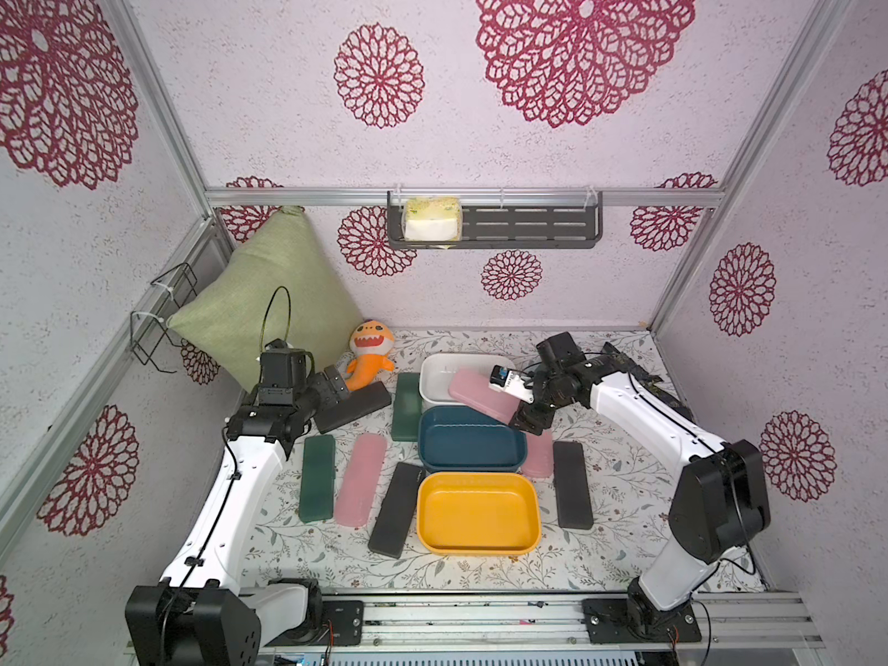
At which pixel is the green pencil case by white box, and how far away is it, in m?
(408, 405), 1.055 m
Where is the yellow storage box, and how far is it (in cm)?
(499, 511), 87.8 cm
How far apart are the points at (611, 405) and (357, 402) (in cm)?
66.6
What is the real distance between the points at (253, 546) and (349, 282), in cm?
69.5
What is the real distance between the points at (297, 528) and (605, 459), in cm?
70.6
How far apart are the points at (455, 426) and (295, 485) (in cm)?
39.4
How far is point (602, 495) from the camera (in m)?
0.917
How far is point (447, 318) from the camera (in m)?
1.264
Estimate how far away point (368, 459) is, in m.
0.964
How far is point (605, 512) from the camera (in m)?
0.889
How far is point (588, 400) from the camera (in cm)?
63.6
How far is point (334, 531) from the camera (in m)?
0.865
